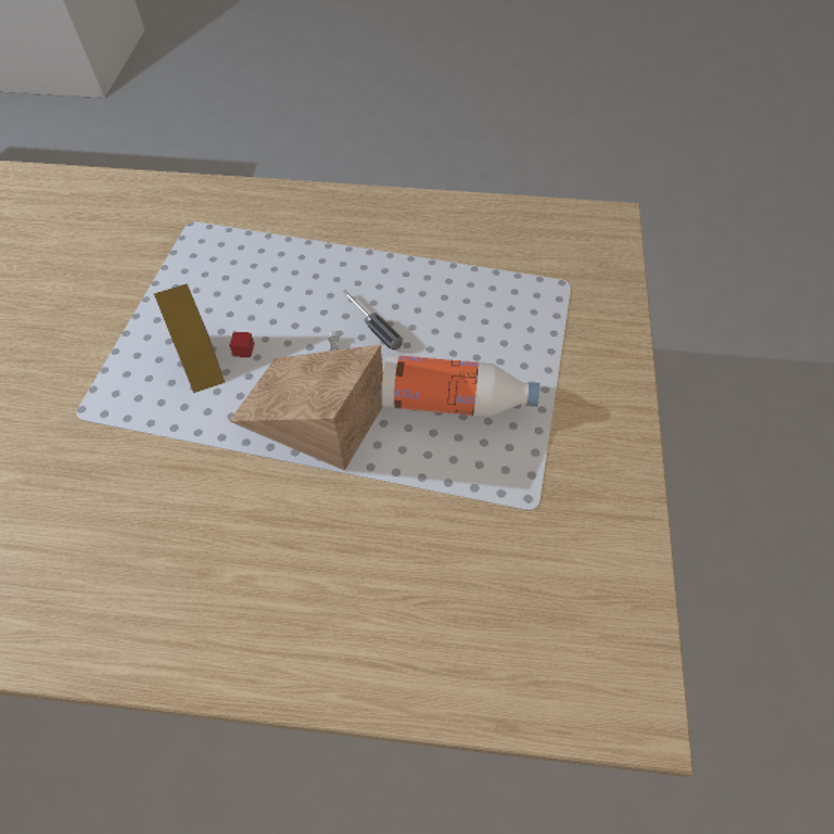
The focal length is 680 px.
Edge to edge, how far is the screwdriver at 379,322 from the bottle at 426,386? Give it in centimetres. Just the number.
3.9
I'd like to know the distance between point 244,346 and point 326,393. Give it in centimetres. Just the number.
19.1
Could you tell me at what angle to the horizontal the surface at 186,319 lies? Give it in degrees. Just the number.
50
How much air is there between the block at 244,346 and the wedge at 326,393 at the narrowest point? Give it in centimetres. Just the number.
3.0
